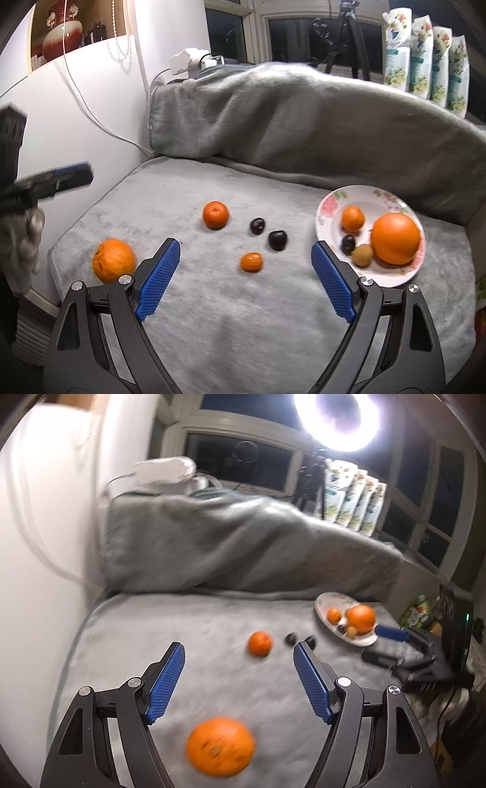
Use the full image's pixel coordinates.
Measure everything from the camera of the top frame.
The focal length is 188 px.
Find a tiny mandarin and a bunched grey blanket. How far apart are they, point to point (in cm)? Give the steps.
Tiny mandarin: pixel (251, 262), depth ≈ 21.2 cm
Bunched grey blanket: pixel (304, 121), depth ≈ 26.8 cm
Offset across the image ≈ 21.2 cm
Depth offset = 26.8 - 21.2 = 5.6 cm
Distance = √(offset across the image² + depth offset²) = √(21.2² + 5.6²) = 21.9 cm
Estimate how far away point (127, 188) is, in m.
0.395
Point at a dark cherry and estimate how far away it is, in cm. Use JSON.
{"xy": [348, 244], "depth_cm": 20.5}
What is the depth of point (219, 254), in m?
0.243
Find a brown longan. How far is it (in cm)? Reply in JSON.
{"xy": [362, 255], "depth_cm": 18.4}
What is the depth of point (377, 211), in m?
0.244
